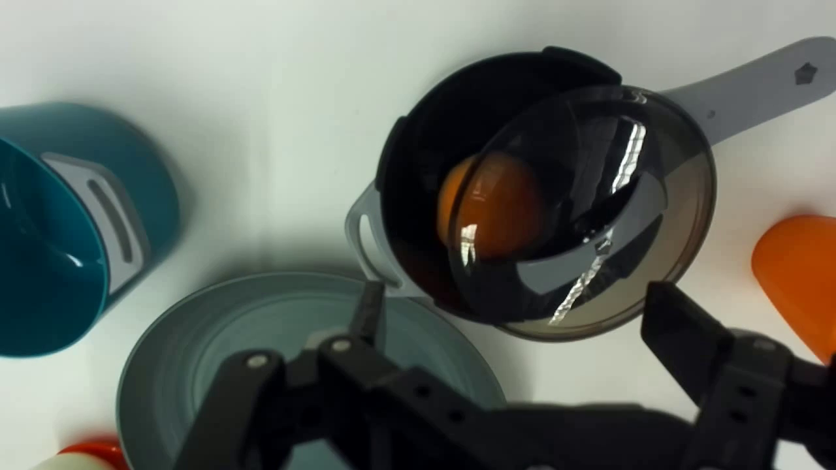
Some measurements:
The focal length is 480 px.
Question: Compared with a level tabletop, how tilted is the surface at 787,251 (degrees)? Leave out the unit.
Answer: 85

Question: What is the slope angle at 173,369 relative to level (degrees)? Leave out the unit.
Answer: 27

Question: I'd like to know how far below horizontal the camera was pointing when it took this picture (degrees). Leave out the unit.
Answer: 68

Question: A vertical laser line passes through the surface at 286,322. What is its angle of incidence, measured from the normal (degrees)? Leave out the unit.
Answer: 9

